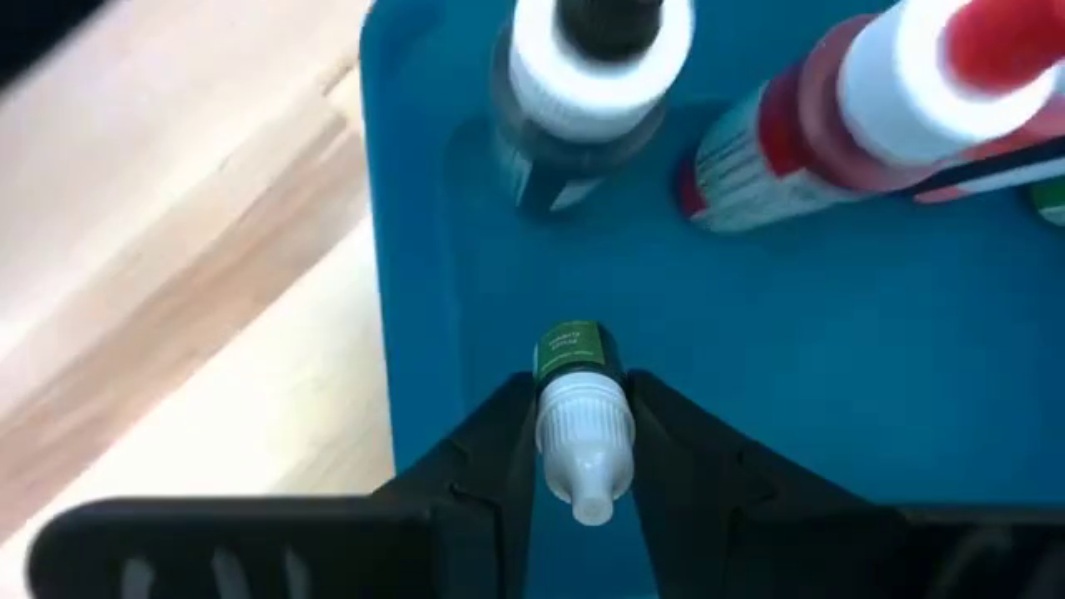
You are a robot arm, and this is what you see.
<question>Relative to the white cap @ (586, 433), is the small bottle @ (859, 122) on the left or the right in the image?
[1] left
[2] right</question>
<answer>[2] right</answer>
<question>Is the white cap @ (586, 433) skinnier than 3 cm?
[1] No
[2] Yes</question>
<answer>[2] Yes</answer>
